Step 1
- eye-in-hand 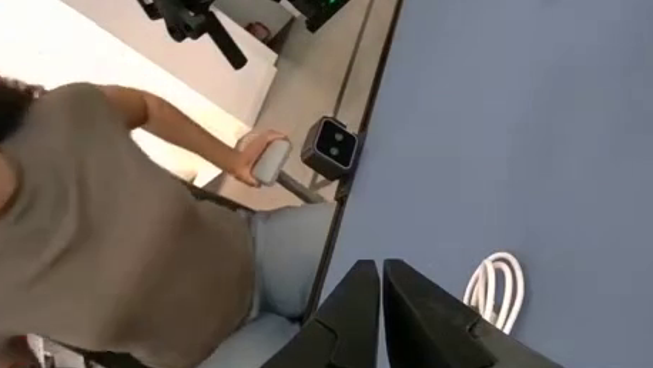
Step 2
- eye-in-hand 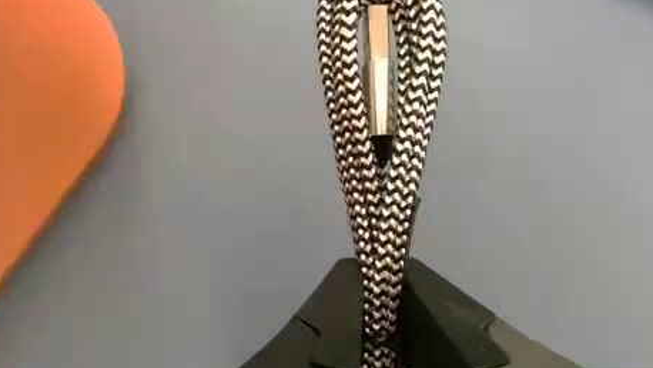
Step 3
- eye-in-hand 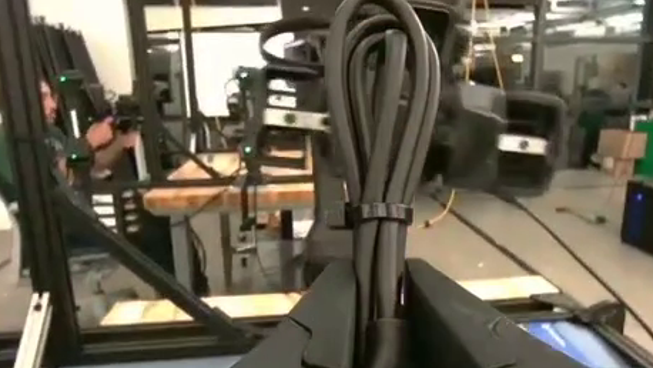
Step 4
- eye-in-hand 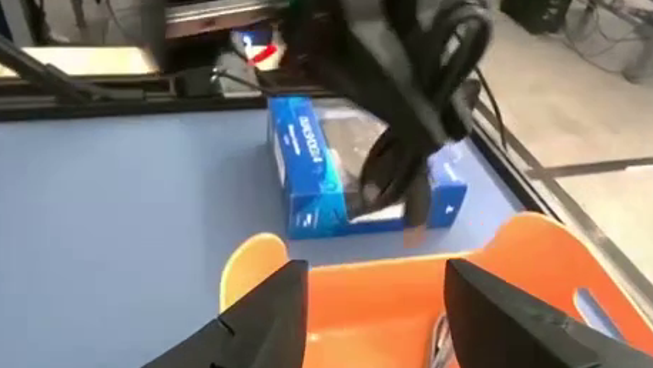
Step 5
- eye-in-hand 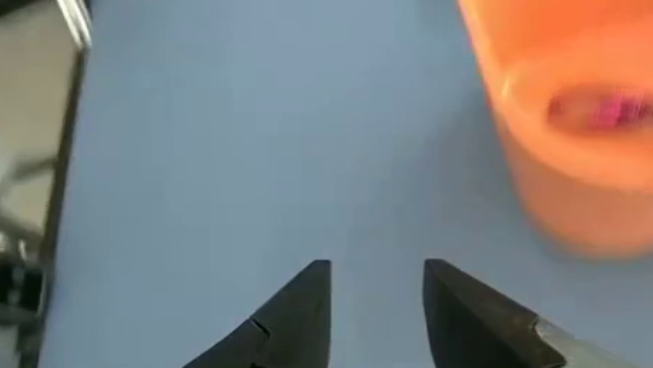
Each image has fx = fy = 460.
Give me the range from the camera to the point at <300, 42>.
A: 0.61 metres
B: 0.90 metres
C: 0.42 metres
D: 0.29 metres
C: 0.42 metres
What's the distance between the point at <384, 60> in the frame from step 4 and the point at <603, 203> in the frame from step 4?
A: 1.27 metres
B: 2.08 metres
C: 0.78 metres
B: 2.08 metres
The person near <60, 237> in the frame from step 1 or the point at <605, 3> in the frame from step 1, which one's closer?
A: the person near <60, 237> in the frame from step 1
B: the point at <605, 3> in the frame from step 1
B: the point at <605, 3> in the frame from step 1
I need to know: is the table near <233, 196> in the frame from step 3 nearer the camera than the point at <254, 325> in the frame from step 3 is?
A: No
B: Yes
A: No
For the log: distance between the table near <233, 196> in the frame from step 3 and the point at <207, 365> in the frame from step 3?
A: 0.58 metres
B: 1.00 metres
B: 1.00 metres
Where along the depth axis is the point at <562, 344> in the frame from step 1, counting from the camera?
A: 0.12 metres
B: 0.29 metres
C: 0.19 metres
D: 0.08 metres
C: 0.19 metres
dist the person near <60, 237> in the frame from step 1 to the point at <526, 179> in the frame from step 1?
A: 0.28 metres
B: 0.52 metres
B: 0.52 metres
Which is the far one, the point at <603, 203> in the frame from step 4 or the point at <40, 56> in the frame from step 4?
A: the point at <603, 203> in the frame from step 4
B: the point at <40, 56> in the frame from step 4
A: the point at <603, 203> in the frame from step 4
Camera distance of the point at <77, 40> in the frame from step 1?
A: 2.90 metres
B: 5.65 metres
A: 2.90 metres
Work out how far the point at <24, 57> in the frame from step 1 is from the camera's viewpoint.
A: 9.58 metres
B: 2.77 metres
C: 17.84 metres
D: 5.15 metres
B: 2.77 metres
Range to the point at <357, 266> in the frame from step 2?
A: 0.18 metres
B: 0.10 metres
B: 0.10 metres
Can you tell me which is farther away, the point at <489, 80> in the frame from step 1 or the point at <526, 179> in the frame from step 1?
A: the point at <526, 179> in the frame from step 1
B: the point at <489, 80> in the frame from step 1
B: the point at <489, 80> in the frame from step 1
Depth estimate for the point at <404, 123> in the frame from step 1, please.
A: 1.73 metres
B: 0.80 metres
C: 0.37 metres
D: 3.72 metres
C: 0.37 metres
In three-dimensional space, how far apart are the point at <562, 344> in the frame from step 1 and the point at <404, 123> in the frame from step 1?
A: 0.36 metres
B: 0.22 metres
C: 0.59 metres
B: 0.22 metres
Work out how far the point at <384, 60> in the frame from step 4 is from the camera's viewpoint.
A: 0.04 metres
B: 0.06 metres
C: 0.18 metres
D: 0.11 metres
C: 0.18 metres
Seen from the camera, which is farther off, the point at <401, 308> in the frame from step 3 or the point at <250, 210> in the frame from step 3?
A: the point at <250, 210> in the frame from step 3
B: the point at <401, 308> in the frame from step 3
A: the point at <250, 210> in the frame from step 3
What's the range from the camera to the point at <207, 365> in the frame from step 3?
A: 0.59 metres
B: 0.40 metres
A: 0.59 metres
